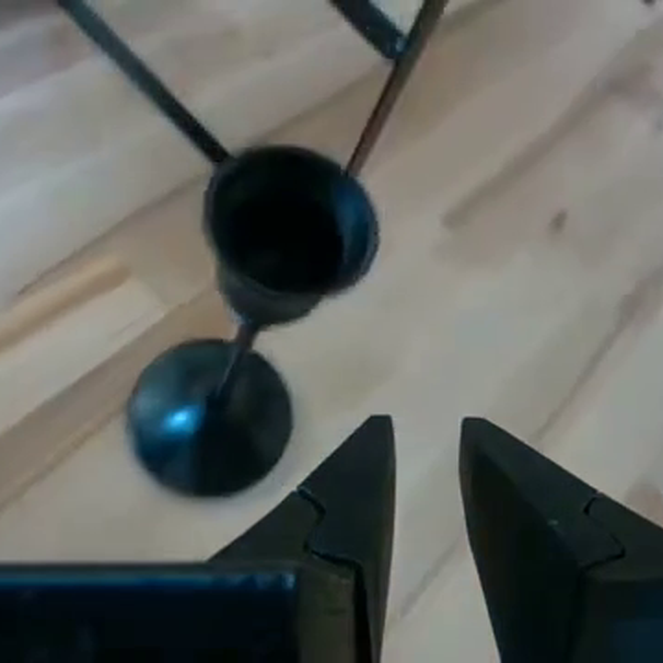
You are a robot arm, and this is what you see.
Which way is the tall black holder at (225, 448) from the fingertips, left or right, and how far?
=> left: 6.7 centimeters
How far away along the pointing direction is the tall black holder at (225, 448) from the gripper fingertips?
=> 10.2 centimeters
